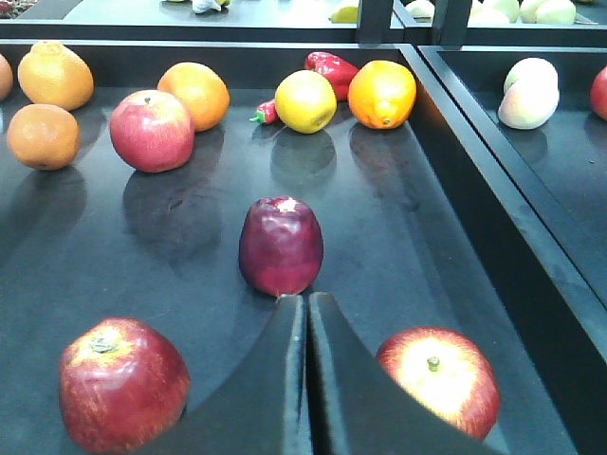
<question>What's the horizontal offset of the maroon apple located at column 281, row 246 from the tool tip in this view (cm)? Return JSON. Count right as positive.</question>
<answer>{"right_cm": -1.4}</answer>
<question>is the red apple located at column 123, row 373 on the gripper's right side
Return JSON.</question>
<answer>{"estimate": false}</answer>
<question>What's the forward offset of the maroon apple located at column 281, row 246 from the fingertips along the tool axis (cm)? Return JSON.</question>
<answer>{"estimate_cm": 24.0}</answer>
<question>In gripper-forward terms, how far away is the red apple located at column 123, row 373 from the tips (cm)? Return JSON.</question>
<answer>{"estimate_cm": 11.8}</answer>
